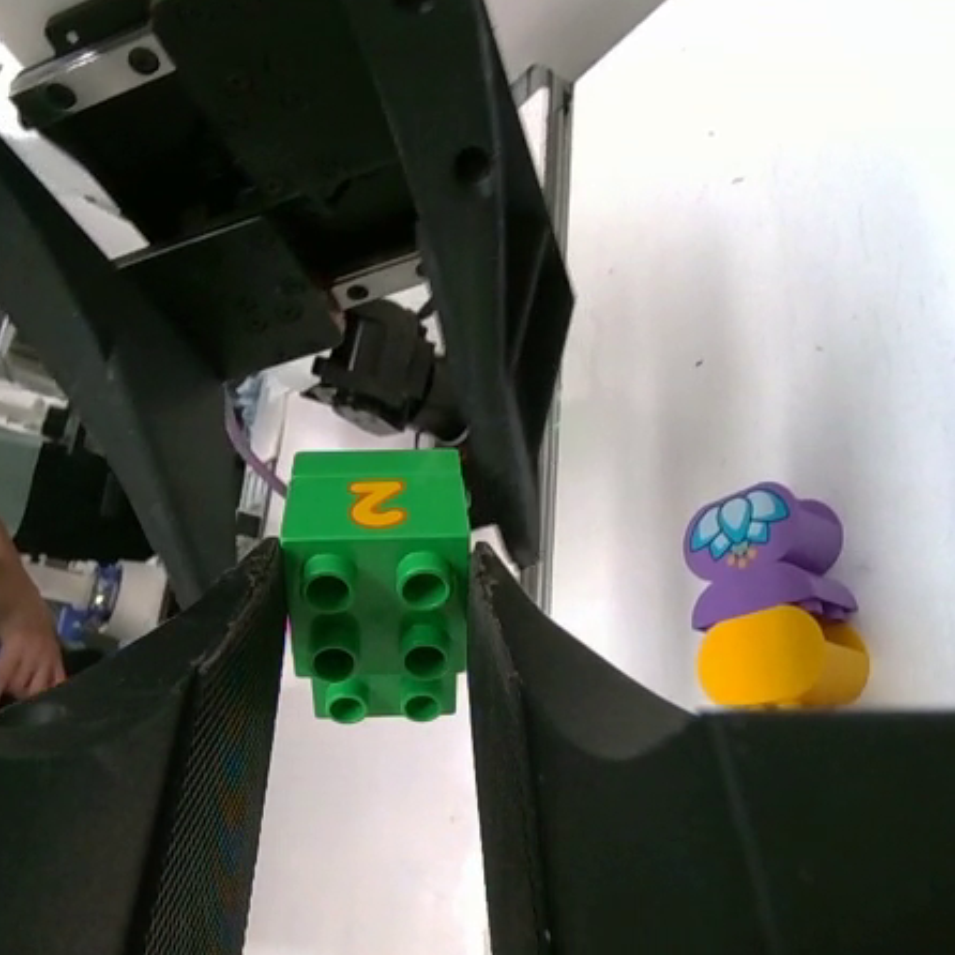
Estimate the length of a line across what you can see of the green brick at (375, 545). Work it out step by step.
Real size ≈ 4.9 cm
Endpoints: (375, 452), (375, 714)
Apparent size = 714 - 452 = 262 px
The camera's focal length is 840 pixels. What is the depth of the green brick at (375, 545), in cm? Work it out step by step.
Depth = focal length · real size / apparent size = 840 · 4.9 / 262 = 15.7 cm
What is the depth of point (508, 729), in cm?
8.5
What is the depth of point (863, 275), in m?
0.401
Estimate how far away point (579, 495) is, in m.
0.534
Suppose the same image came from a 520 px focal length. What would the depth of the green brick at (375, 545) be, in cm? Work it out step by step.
Depth = focal length · real size / apparent size = 520 · 4.9 / 262 = 9.7 cm
